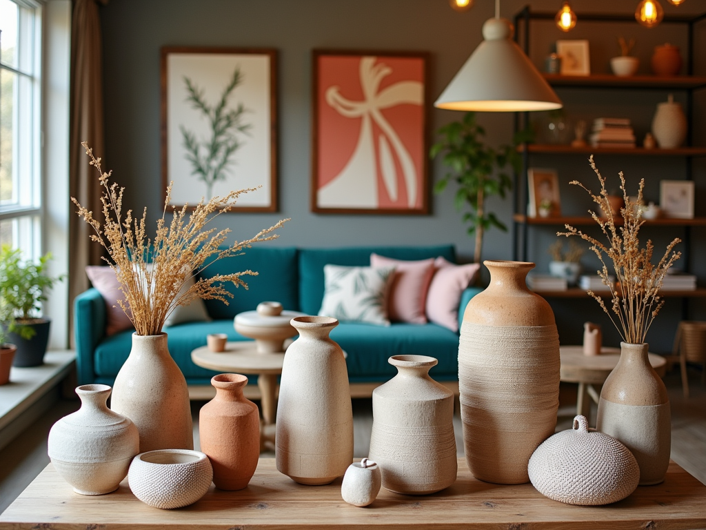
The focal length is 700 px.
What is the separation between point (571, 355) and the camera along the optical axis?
367 centimetres

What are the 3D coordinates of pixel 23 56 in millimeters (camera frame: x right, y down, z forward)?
(-1936, -1220, 4113)

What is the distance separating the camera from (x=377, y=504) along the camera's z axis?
4.65 ft

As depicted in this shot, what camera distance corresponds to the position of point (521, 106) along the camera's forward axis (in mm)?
3006

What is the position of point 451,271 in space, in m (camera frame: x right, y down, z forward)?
(0.61, 0.04, 4.32)

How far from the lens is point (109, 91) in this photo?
15.6 ft

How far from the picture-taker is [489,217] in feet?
15.0

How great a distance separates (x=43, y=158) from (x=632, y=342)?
3785mm

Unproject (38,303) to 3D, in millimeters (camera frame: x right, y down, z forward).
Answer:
(-1916, 237, 4266)

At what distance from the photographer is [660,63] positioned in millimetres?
4750

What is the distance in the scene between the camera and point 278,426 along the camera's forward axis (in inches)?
59.2

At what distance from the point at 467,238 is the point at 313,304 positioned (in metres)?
1.26

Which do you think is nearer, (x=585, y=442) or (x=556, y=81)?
(x=585, y=442)

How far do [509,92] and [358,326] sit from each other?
73.3 inches

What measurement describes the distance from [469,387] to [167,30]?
158 inches

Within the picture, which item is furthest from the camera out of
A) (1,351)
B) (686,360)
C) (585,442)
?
(686,360)

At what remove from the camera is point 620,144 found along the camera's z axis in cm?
471

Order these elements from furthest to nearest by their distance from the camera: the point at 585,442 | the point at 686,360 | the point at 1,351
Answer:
the point at 686,360 > the point at 1,351 > the point at 585,442

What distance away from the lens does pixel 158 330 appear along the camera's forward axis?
5.07ft

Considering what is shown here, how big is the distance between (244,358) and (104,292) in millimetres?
1277

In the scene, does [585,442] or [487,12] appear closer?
[585,442]

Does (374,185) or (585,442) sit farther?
(374,185)

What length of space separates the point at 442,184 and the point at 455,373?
129 centimetres
